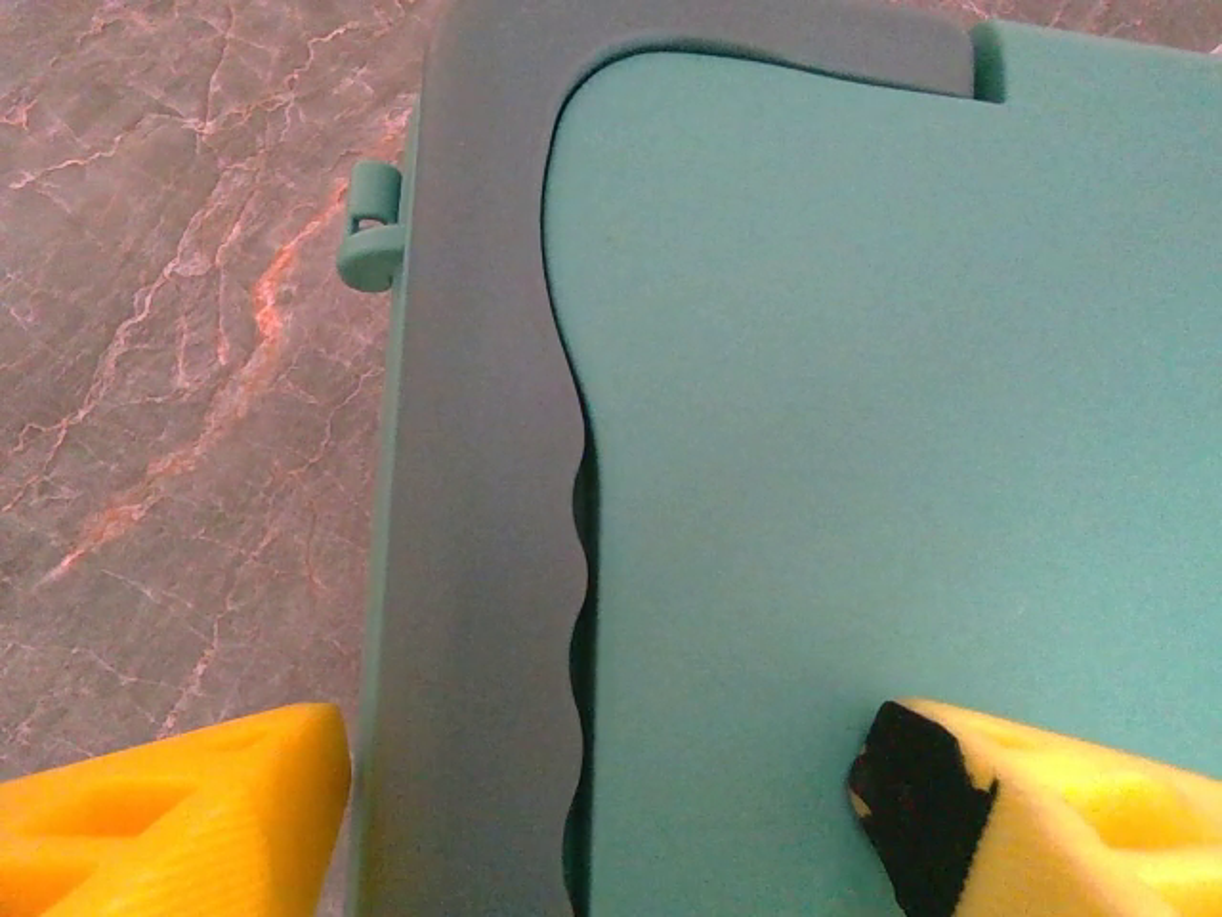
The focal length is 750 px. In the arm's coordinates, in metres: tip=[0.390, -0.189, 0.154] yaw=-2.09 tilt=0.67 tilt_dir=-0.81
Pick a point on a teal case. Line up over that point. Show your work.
Teal case: pixel (888, 339)
Where the gripper would land: (611, 738)
Offset right in the picture: about 0.035 m
Offset up in the picture: about 0.050 m
Picture right, in the arm's axes = (cos(yaw), sin(yaw)) = (cos(-2.09), sin(-2.09)) = (-0.496, -0.868)
Picture up, in the arm's axes = (-sin(yaw), cos(yaw)) = (0.868, -0.496)
Move = offset right * picture right + offset up * picture up = 0.035 * (-0.496, -0.868) + 0.050 * (0.868, -0.496) = (0.026, -0.055) m
Goal = tip + move = (0.390, -0.189) + (0.026, -0.055) = (0.416, -0.244) m
Distance to move = sqrt(0.026^2 + (-0.055)^2) = 0.061 m
Lined up before the move (within 0.02 m)? 0.061 >= 0.02, so no
